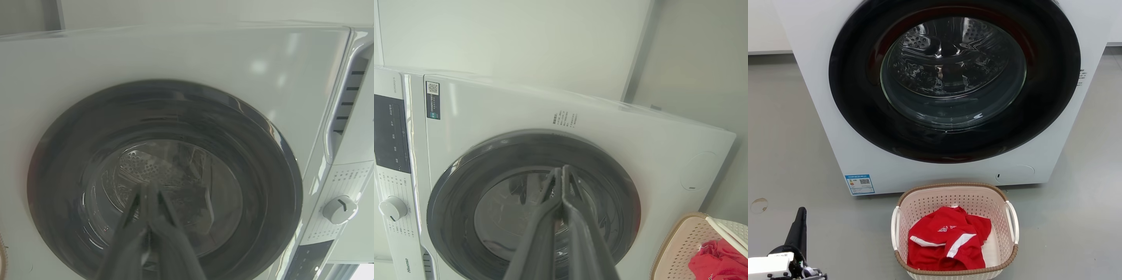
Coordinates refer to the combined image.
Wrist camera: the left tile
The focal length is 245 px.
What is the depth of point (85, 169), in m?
0.441
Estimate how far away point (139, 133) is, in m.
0.396
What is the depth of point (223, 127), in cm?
37.0
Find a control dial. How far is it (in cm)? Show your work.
Position in the image: (339, 210)
Edge pixels: (329, 220), (351, 199)
Span in pixels = sqrt((351 - 329)^2 + (220 - 199)^2) = 30 px
Actual span: about 5.5 cm
Distance = focal length * actual span / span in pixels = 245 * 5.5 / 30 = 44.9 cm
